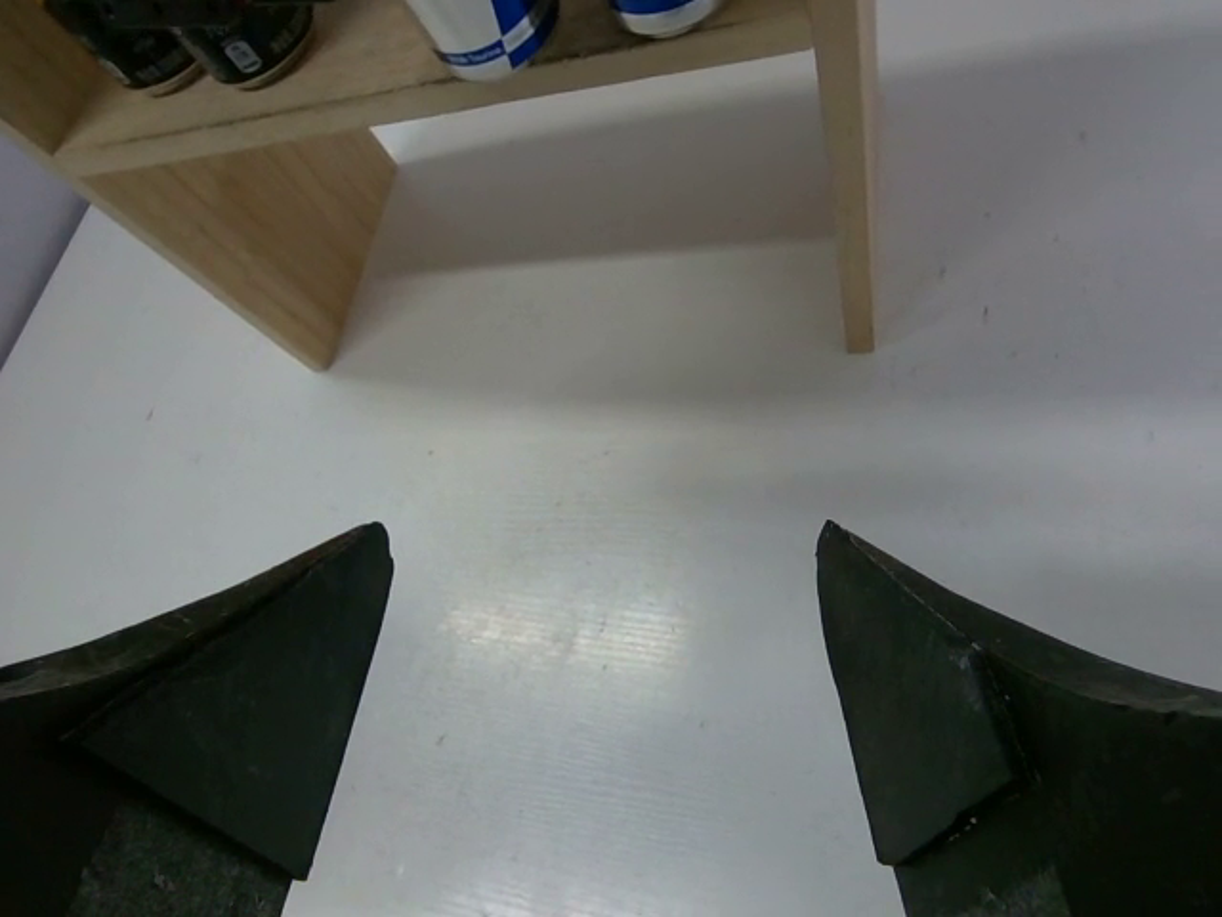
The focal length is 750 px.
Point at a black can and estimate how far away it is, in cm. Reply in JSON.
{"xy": [249, 52], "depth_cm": 31.5}
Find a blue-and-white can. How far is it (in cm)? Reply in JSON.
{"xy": [485, 39], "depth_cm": 26.7}
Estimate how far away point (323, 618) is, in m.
0.119
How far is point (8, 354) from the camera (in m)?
0.698
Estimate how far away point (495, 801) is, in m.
0.385
